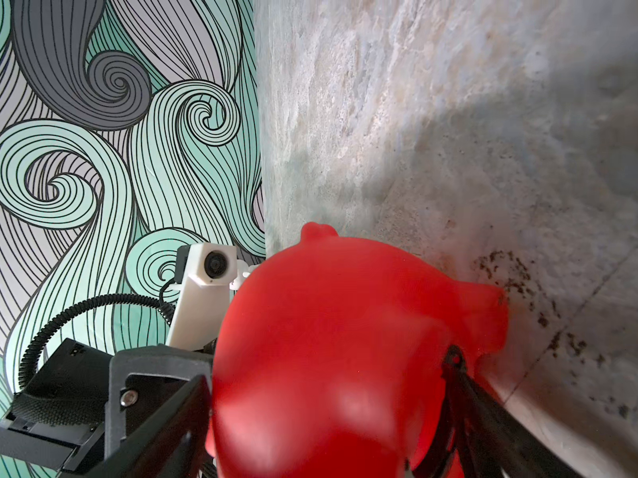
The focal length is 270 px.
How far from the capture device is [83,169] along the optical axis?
1.572ft

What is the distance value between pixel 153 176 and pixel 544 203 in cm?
59.1

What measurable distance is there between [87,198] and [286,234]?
387 mm

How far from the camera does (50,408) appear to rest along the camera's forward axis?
0.594 ft

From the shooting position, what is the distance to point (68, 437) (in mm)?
193

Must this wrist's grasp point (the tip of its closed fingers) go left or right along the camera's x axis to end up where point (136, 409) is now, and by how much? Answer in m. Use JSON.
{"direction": "left", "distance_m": 0.097}

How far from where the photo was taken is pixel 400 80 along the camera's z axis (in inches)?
5.69

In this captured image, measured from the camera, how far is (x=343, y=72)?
0.202m

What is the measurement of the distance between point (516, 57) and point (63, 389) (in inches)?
11.87

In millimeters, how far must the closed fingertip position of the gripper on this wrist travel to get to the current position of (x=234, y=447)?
33

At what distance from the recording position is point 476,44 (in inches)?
4.16

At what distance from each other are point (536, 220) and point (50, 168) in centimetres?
65.4

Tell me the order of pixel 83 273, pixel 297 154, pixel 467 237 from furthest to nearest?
1. pixel 83 273
2. pixel 297 154
3. pixel 467 237

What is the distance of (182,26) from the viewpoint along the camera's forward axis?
1.633ft

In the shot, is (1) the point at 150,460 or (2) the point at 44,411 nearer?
(1) the point at 150,460

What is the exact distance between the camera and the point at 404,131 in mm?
144

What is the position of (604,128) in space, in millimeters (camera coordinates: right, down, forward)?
(81, -29, 73)

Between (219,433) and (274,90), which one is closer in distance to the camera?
(219,433)

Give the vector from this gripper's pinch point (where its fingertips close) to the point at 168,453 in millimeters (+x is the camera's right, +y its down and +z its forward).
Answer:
(-46, 7, -18)

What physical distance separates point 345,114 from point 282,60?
0.197 meters

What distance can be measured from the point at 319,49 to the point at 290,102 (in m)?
0.093

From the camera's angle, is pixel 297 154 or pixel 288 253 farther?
pixel 297 154

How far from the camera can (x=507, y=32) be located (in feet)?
0.310

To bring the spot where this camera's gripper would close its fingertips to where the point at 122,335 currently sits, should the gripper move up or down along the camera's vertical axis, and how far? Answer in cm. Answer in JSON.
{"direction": "down", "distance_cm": 12.8}

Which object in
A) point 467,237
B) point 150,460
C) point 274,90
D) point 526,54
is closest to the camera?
point 150,460

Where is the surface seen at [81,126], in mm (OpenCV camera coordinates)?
(-408, -180, 470)

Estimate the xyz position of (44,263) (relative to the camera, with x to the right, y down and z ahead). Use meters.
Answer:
(-0.476, 0.039, 0.478)
